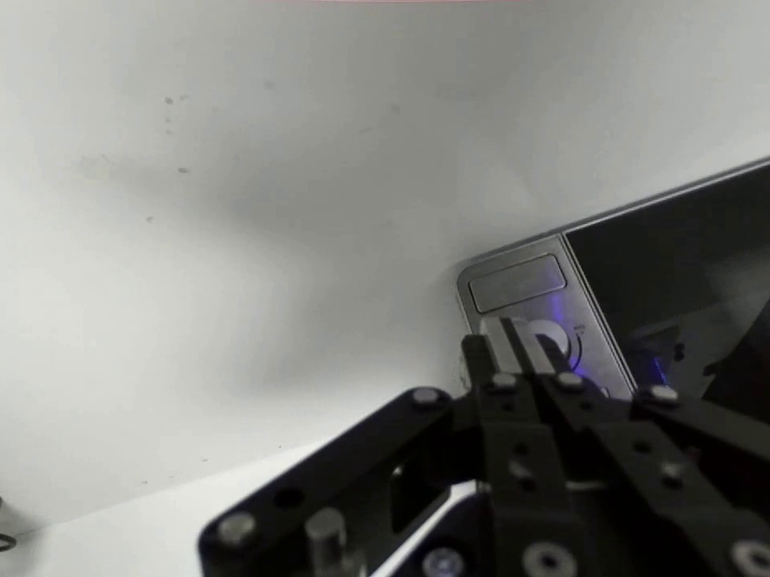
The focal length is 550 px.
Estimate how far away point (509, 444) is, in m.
0.10
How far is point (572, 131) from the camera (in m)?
0.31
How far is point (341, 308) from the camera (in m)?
0.41
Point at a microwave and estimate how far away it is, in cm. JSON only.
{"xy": [733, 264], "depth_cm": 33.3}
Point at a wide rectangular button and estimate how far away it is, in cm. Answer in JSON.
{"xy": [519, 282], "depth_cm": 36.0}
